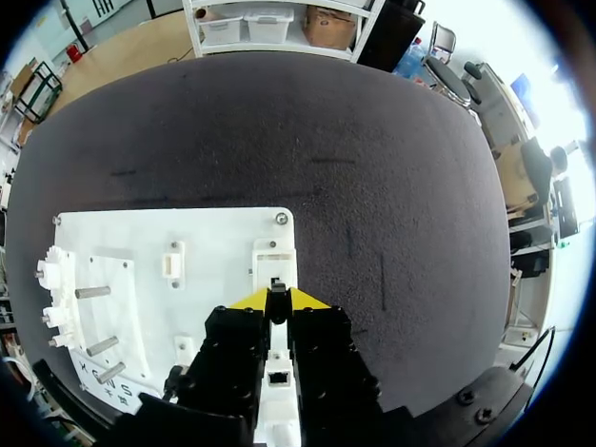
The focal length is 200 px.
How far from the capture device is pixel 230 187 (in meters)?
0.16

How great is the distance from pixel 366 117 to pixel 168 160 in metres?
0.21

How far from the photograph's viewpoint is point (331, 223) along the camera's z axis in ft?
0.55

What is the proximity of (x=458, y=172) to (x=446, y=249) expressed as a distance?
0.12 m

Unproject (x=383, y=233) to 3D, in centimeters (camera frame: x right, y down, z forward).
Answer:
(7.9, 1.0, 17.5)

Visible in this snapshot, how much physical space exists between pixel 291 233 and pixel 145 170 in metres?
0.15

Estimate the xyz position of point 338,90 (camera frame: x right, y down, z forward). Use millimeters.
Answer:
(50, -156, 198)

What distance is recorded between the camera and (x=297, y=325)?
73 mm

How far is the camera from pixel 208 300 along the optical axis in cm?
13.4

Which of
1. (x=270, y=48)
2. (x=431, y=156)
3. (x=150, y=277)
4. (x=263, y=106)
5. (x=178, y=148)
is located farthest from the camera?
(x=270, y=48)

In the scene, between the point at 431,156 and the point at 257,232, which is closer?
the point at 257,232

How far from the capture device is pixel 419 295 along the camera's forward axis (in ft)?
0.56

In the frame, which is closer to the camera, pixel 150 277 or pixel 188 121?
pixel 150 277

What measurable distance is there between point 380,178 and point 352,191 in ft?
0.12

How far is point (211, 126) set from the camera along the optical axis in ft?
0.54

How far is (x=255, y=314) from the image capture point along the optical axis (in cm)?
7.7

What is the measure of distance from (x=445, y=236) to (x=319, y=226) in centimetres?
15.6

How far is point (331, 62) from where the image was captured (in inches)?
8.20

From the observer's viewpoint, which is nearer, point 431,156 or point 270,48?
point 431,156

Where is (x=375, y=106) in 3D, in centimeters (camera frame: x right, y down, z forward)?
(9.6, -14.1, 20.3)

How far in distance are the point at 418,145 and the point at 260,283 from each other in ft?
0.77

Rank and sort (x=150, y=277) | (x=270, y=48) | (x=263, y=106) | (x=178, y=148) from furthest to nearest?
(x=270, y=48) > (x=263, y=106) > (x=178, y=148) > (x=150, y=277)

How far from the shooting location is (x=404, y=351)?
159 mm
